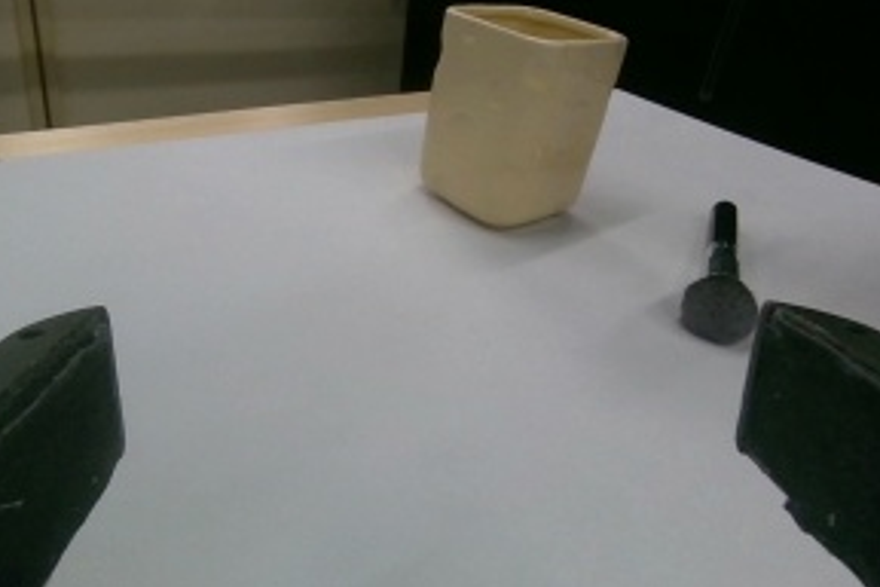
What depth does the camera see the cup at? 332 mm
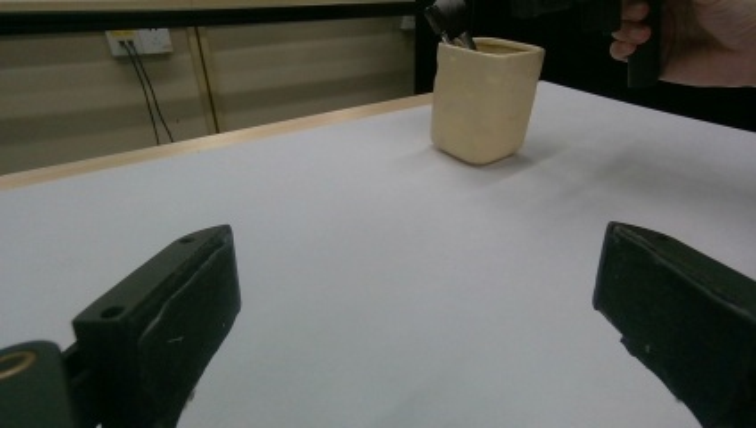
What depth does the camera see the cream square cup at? 341 mm
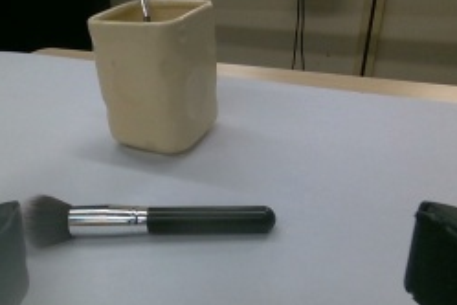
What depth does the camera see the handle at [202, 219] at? 246 mm
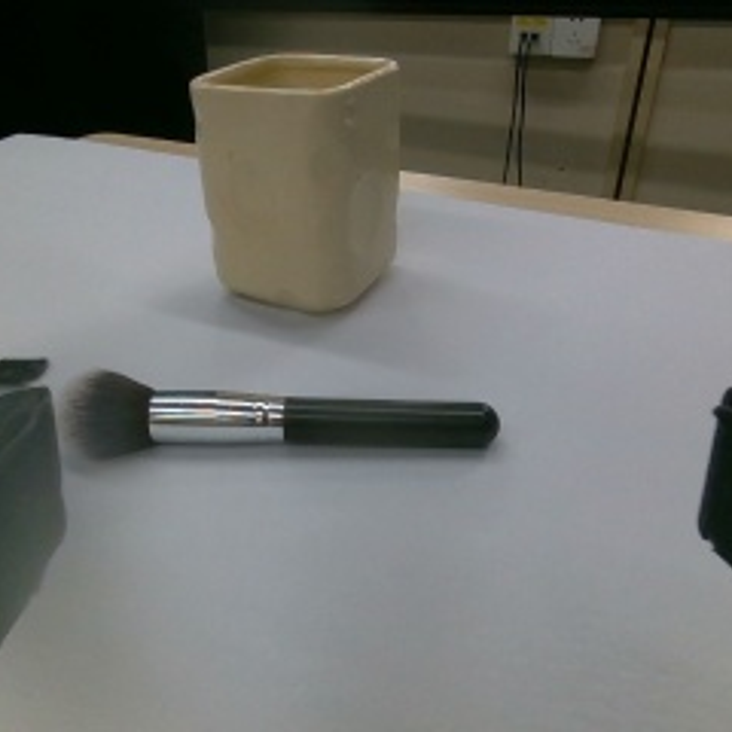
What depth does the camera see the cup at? 274 mm
